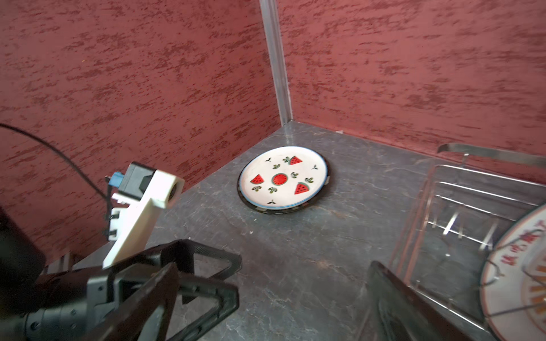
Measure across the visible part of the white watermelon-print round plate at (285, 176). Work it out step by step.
Real span ≈ 20.4 cm
Edge pixels: (238, 184), (327, 174)
Span in the image = √((327 − 238)² + (184 − 174)²) = 90 px
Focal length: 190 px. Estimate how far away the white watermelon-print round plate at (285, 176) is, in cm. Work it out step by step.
Distance = focal length × real span / span in the image = 190 × 20.4 / 90 = 43.1 cm
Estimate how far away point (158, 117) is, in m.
0.488
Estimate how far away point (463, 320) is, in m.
0.225
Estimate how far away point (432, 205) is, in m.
0.343
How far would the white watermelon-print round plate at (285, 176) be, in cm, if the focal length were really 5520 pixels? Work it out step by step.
Distance = focal length × real span / span in the image = 5520 × 20.4 / 90 = 1251.2 cm
